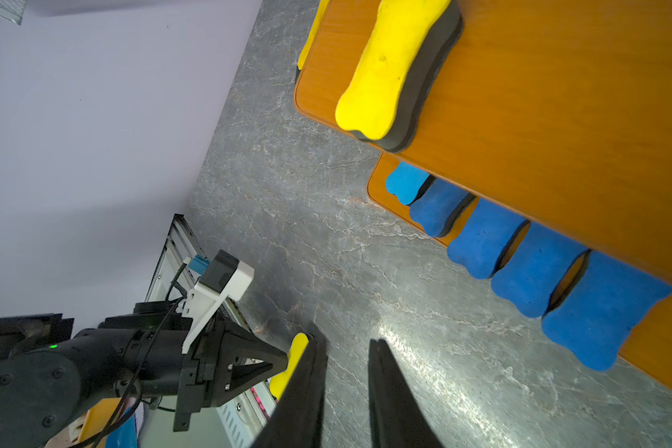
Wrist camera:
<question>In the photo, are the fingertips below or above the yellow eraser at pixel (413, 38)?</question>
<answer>below</answer>
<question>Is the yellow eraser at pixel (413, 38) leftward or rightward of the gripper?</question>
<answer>right</answer>
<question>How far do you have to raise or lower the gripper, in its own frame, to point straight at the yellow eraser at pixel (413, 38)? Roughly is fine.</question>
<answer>4in up</answer>
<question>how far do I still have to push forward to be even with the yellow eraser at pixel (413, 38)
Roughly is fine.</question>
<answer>approximately 3in</answer>
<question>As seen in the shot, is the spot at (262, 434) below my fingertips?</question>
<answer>yes</answer>
